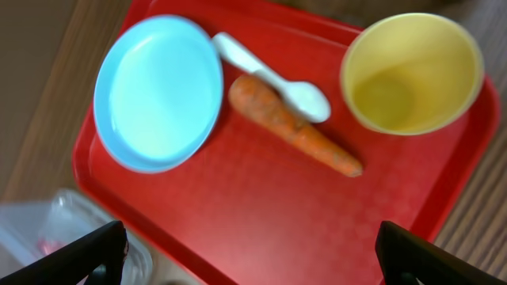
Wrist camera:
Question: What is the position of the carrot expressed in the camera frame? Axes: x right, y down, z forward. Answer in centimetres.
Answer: (0.1, -4.0, 24.0)

